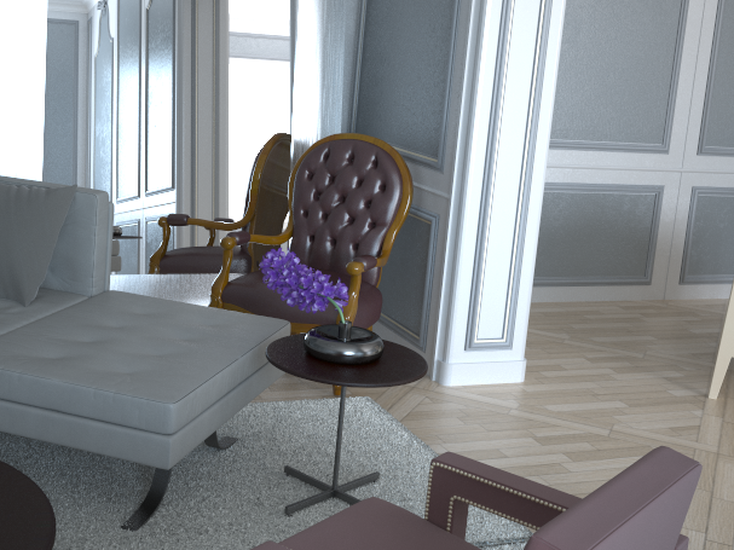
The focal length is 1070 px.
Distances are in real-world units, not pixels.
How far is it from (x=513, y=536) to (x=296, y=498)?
1.81 feet

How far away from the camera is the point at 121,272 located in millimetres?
4077

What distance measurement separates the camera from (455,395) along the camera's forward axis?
12.4ft

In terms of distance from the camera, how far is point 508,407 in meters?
3.70

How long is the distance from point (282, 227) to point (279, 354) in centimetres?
167

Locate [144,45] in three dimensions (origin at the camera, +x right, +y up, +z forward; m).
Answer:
(-0.85, 0.88, 4.00)

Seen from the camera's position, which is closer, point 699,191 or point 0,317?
point 0,317

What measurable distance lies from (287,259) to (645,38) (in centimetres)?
291

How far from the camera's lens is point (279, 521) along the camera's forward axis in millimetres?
2681

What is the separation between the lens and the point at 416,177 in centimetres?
400

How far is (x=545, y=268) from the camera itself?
519 cm

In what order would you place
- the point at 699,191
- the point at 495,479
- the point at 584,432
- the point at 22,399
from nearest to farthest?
the point at 495,479 < the point at 22,399 < the point at 584,432 < the point at 699,191

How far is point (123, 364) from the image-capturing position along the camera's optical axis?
8.57 feet

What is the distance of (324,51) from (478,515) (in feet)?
7.08

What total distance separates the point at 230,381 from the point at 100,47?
1.80m

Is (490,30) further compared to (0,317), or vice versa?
(490,30)

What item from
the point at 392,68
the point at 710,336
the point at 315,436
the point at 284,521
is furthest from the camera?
the point at 710,336

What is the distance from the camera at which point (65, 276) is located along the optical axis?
3.18 metres

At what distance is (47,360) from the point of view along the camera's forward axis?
2.57m

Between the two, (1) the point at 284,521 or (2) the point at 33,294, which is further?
(2) the point at 33,294

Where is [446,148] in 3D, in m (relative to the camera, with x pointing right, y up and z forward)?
(0.28, 0.45, 3.79)

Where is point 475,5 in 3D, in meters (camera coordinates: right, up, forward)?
(0.37, 0.91, 3.60)

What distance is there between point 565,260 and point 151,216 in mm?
2110
